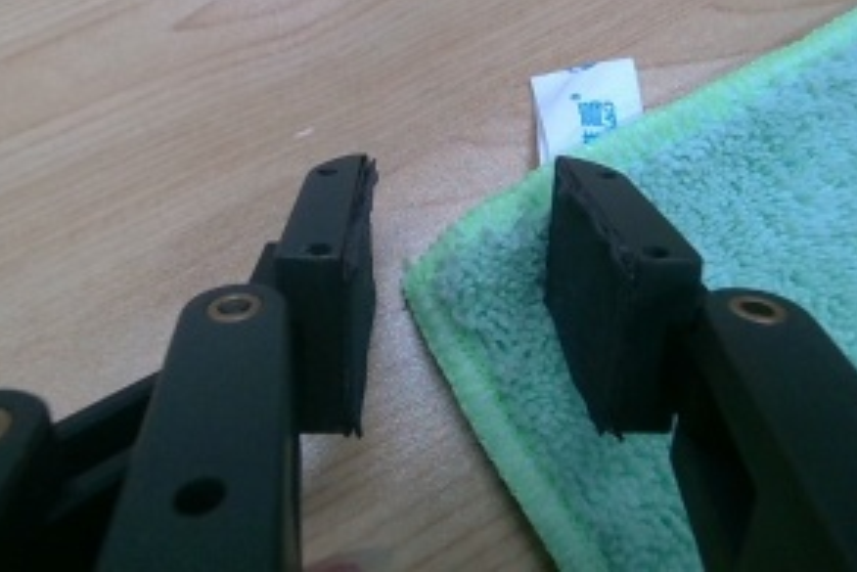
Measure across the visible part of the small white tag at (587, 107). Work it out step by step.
Actual size ~ 2.1 cm
Edges: (538, 120), (638, 95)
Size in the image = sqrt((638 - 538)**2 + (120 - 95)**2) = 103 px
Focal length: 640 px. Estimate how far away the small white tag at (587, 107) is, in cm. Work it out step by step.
Distance = focal length * actual size / size in the image = 640 * 2.1 / 103 = 13.0 cm
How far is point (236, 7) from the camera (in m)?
0.135
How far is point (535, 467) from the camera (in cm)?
8.9
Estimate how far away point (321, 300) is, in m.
0.076
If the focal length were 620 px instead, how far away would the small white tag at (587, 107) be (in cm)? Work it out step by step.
Distance = focal length * actual size / size in the image = 620 * 2.1 / 103 = 12.6 cm
